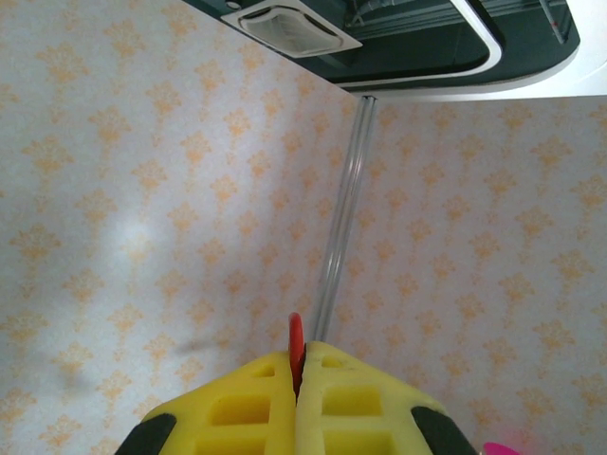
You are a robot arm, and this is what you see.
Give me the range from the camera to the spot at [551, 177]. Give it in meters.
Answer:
Approximately 0.640 m
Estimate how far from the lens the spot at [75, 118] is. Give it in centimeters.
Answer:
Approximately 51.6 cm
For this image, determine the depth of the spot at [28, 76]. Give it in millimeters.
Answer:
Approximately 471 mm
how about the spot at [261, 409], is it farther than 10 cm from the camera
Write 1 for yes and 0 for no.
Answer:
0
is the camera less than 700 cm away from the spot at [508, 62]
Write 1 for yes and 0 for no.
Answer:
1
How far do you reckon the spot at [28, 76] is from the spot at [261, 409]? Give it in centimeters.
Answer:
Approximately 57.0 cm
